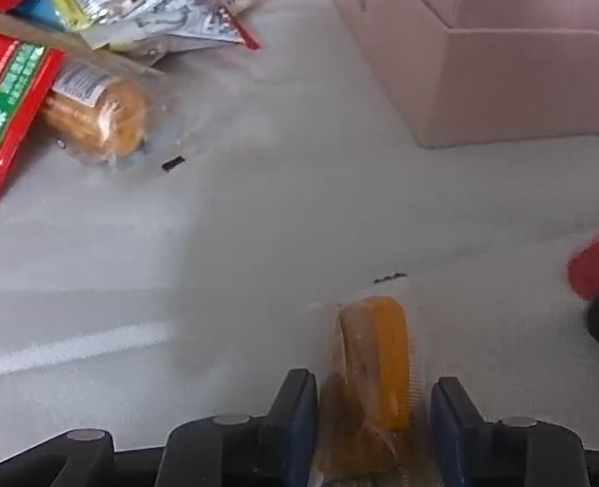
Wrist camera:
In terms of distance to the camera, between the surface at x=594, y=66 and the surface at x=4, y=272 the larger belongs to the surface at x=594, y=66.
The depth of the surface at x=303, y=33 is 0.30 metres.
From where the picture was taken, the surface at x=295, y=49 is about 0.29 metres away.
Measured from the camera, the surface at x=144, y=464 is 0.09 metres away.
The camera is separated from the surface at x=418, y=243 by 0.21 metres.
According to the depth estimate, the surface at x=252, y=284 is 0.20 metres from the camera.
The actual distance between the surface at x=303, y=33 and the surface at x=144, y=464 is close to 0.25 metres.
